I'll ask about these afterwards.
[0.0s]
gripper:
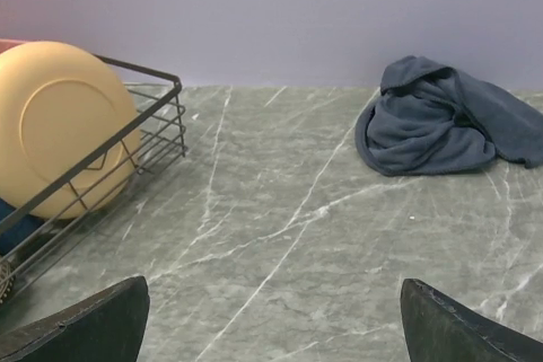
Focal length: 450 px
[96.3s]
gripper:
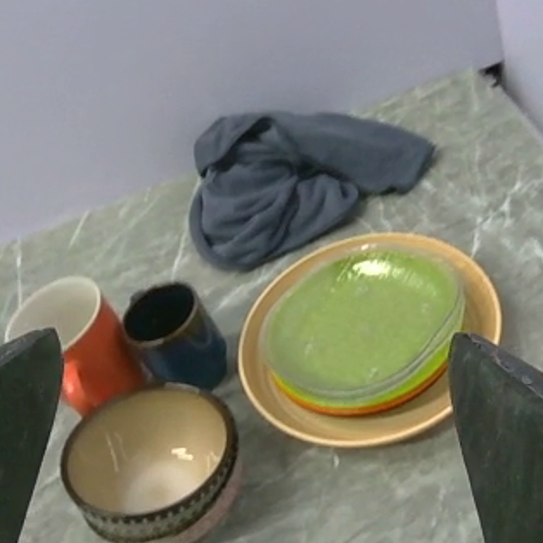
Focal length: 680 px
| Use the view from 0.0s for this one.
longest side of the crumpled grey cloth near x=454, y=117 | 0.225 m |
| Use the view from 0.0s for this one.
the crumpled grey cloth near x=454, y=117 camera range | 0.546 m |
